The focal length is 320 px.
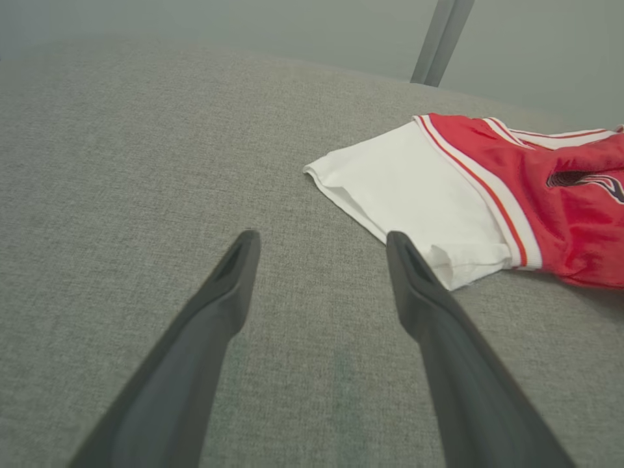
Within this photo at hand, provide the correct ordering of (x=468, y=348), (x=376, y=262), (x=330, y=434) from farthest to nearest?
(x=376, y=262) > (x=330, y=434) > (x=468, y=348)

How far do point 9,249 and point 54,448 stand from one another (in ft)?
0.321

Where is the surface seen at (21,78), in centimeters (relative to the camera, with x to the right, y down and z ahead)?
(-25.4, -13.5, 26.2)

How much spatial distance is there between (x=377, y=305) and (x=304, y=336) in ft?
0.133

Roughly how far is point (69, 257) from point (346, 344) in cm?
14.0

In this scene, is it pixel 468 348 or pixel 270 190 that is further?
pixel 270 190

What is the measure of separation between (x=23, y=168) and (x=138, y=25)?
62.6cm

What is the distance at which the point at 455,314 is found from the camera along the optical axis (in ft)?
0.237

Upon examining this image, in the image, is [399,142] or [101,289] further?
[399,142]

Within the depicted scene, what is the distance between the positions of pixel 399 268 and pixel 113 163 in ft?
0.632

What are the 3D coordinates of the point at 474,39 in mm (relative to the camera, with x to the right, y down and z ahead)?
(338, -403, 627)

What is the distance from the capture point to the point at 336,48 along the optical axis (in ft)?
2.123

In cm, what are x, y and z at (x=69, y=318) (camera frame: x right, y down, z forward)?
(-10.5, 3.7, 13.7)

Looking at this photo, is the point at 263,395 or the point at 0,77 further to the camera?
the point at 0,77

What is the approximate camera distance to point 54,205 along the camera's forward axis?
6.73 inches

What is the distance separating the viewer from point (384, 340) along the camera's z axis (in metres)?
0.151

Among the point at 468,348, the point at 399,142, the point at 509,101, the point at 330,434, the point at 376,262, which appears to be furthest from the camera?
the point at 509,101

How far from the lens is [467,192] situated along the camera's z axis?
216 millimetres

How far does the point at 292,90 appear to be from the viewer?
0.987 ft

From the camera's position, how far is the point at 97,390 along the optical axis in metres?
0.124

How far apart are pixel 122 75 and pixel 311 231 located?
245 millimetres

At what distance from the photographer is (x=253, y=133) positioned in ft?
0.781

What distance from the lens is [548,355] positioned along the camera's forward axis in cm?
15.8
